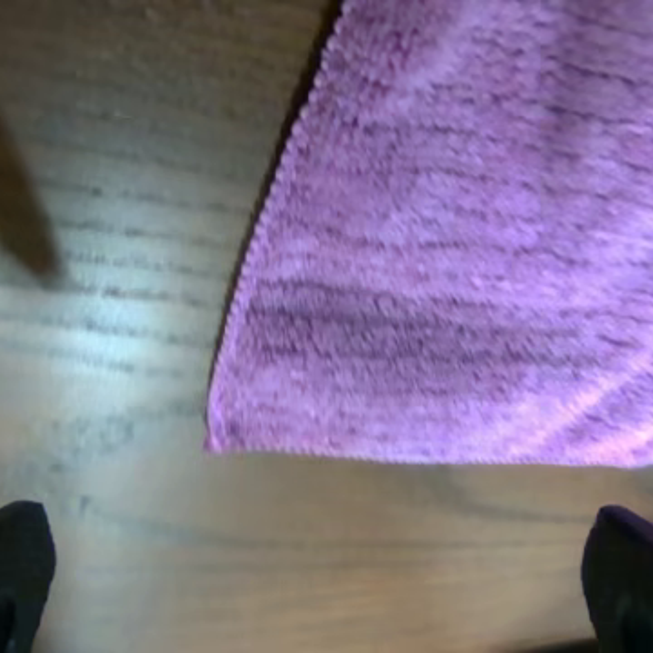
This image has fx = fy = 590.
how far from the pinkish-purple microfibre cloth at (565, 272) are the gripper tips right now
Use meters. Format: JSON -> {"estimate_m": 0.091}
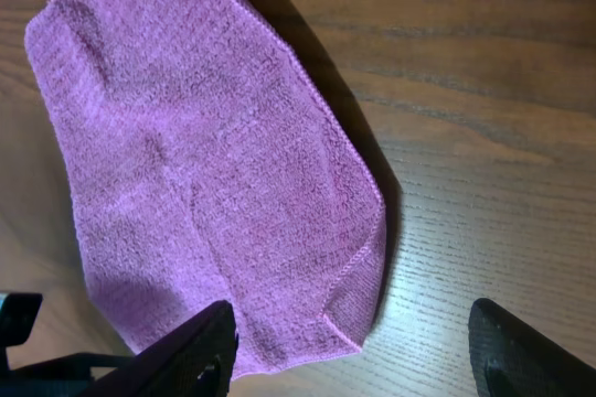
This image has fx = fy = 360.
how far from the pinkish-purple microfibre cloth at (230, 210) are the gripper tips right now
Use meters. Format: JSON -> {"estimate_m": 0.169}
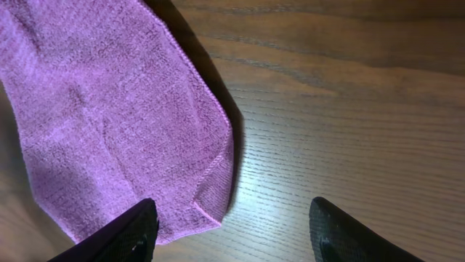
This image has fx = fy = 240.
how far from the pinkish-purple microfibre cloth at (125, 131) are the gripper tips right now
Use meters. Format: JSON -> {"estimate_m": 0.179}
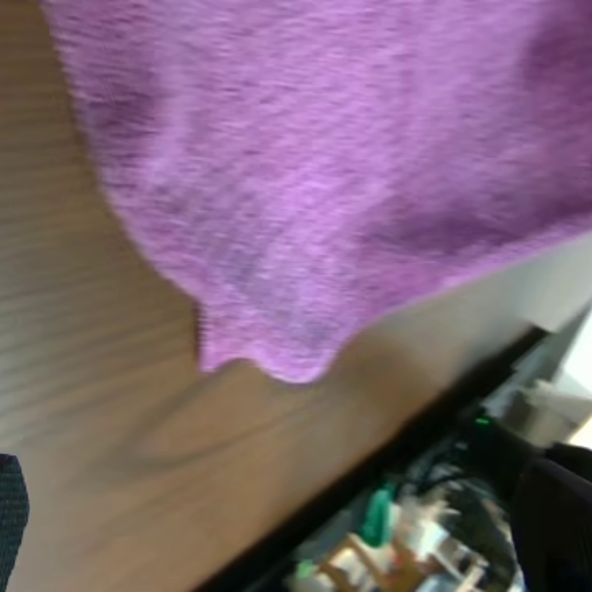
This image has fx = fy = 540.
how far from the violet cloth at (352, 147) are the gripper tips right now
Use meters. Format: JSON -> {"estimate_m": 0.156}
